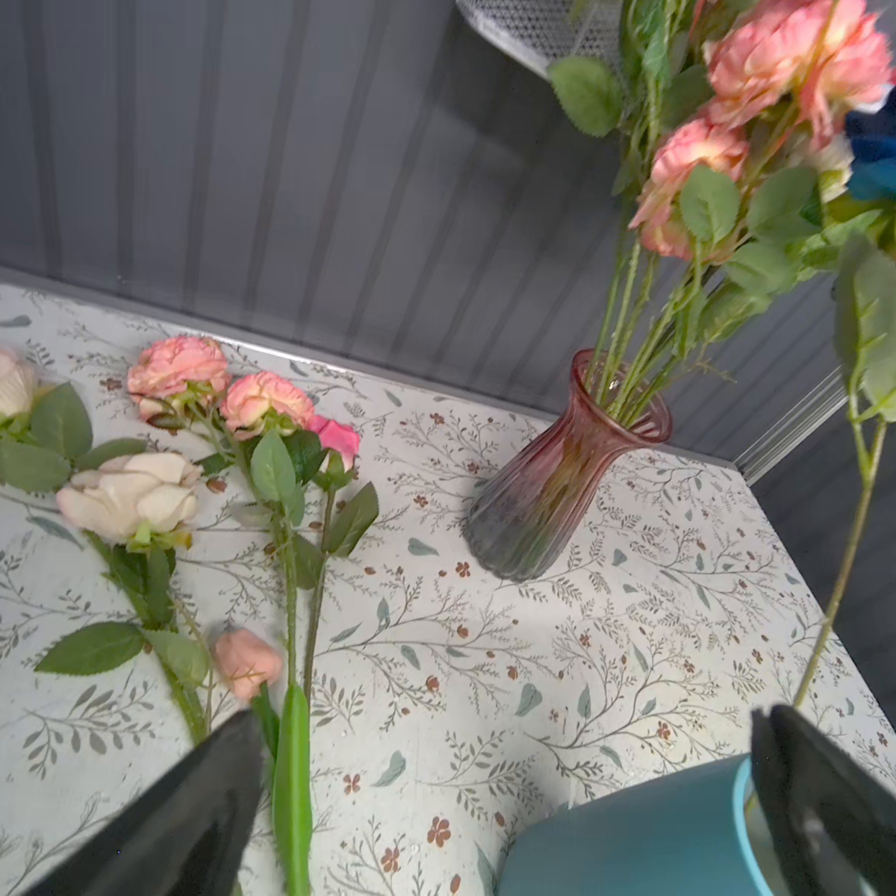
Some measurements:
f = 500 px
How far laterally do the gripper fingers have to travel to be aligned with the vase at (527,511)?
Right 0.016 m.
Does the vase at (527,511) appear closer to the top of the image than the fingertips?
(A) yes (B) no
(A)
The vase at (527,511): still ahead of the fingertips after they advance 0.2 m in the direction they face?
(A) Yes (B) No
(A)
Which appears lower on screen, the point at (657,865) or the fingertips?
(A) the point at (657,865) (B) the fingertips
(A)
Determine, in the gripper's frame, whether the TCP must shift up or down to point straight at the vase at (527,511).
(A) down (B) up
(A)
